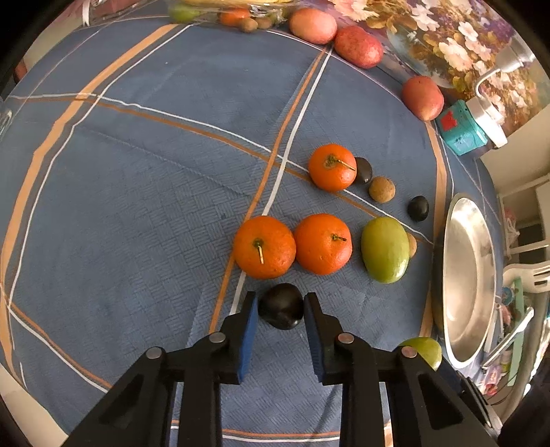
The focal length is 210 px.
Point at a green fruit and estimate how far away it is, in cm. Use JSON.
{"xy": [384, 241], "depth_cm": 13.7}
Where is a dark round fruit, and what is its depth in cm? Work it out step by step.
Pixel: (281, 304)
Edges: (268, 323), (298, 289)
Size in pixels = sqrt((298 - 268)**2 + (323 - 289)**2) = 45 px
Physical size ~ 2.7 cm
Depth = focal length * physical size / size in pixels = 210 * 2.7 / 45 = 12.6 cm
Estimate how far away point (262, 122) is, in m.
0.157
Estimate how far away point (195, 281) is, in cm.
12.3
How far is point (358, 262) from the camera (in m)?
0.161
